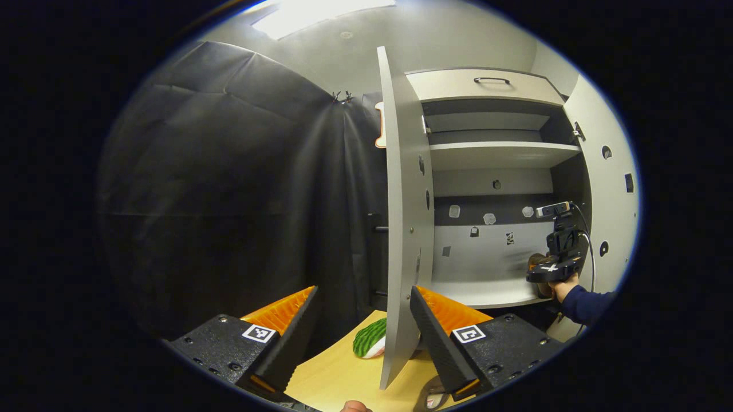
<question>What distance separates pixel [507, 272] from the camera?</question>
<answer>~48.0 cm</answer>
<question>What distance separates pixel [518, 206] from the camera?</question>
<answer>~47.1 cm</answer>
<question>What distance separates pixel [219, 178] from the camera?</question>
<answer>~45.1 cm</answer>
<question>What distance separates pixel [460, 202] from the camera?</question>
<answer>~56.1 cm</answer>
